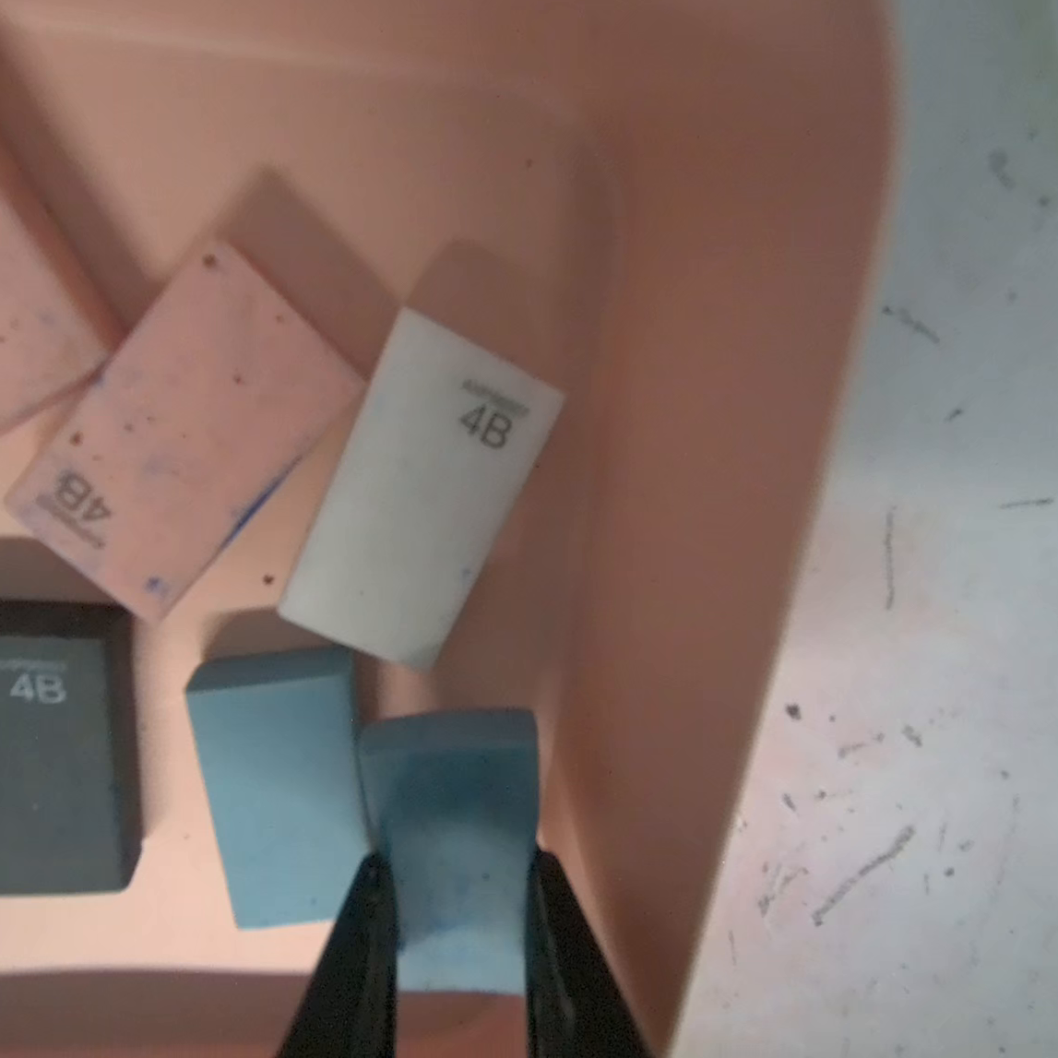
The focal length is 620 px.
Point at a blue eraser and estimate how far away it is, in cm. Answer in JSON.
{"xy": [452, 767], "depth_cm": 8.5}
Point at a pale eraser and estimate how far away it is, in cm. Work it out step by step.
Location: (458, 418)
Edge pixels: (356, 649), (484, 349)
Apparent size = sqrt((484 - 356)**2 + (649 - 349)**2) = 326 px
Physical size ~ 4.5 cm
Distance from the camera = focal length * physical size / apparent size = 620 * 4.5 / 326 = 8.6 cm
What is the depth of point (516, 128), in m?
0.081
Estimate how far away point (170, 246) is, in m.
0.081
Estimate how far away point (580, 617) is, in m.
0.104
